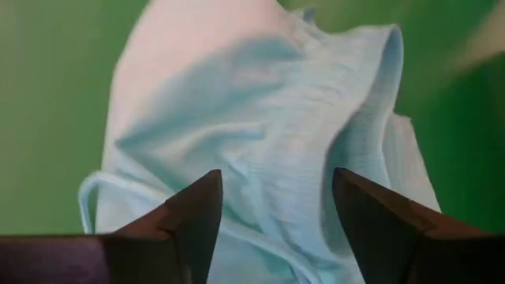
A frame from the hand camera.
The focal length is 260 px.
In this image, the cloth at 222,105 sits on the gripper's left.
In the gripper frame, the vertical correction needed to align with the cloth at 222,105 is 0.5 inches up.
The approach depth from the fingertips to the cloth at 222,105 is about 4.0 inches.
